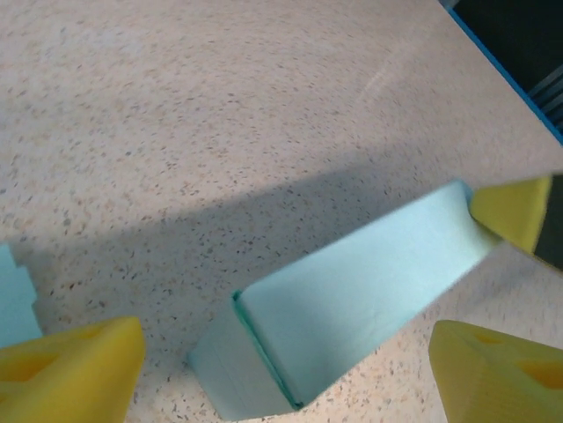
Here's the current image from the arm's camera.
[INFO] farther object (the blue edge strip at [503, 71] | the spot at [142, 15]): blue edge strip at [503, 71]
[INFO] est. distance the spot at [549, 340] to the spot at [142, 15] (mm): 469
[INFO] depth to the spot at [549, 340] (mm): 300
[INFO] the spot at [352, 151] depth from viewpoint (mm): 327
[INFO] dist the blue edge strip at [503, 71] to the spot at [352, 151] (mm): 457
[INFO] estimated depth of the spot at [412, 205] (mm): 163
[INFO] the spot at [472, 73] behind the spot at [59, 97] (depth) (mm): 284
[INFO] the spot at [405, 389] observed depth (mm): 228
